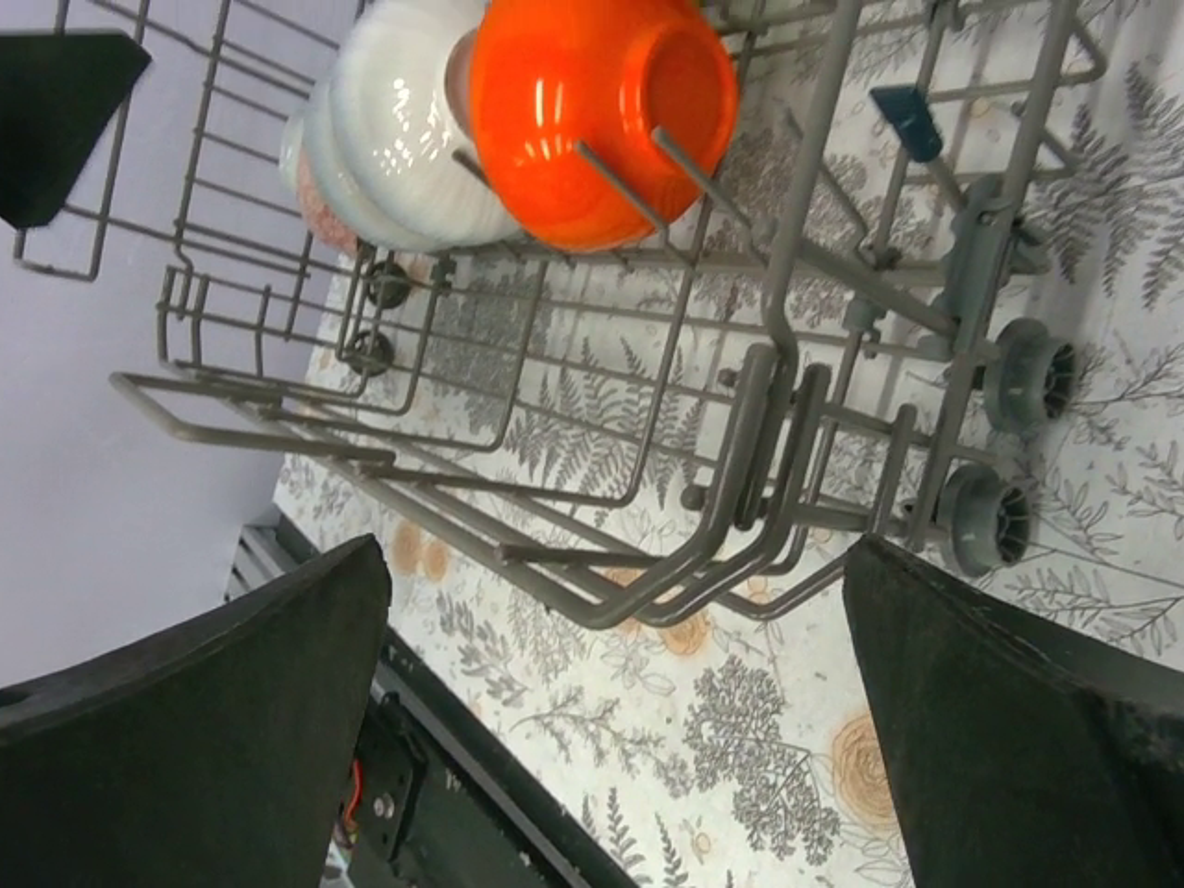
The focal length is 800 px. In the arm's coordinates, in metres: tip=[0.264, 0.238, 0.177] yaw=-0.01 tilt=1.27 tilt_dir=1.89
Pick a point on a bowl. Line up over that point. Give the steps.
Bowl: at (591, 69)
Going straight down, the gripper lands at: (668, 557)
Gap right in the image: about -0.062 m
Gap up in the image: about 0.171 m
Image right, in the arm's axes = (cos(yaw), sin(yaw)) = (cos(-0.01), sin(-0.01)) = (1.000, -0.010)
Image up, in the arm's axes = (-sin(yaw), cos(yaw)) = (0.010, 1.000)
Move = gap right * image right + gap up * image up = -0.062 * (1.000, -0.010) + 0.171 * (0.010, 1.000) = (-0.060, 0.172) m
Target = tip + move = (0.264, 0.238) + (-0.060, 0.172) = (0.204, 0.410) m
Length of the move = sqrt((-0.060)^2 + 0.172^2) = 0.182 m
Already lined up (within 0.02 m)? 0.182 >= 0.02, so no
